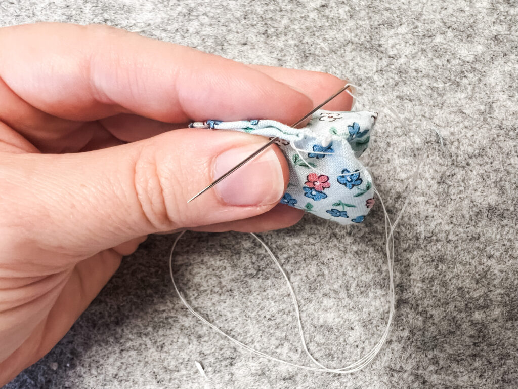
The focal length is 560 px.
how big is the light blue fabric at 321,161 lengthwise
It comes to about 42 mm.
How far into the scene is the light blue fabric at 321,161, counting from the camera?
Close to 119 mm.
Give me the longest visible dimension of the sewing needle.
Roughly 42 mm.
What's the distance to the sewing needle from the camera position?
Close to 116 mm.
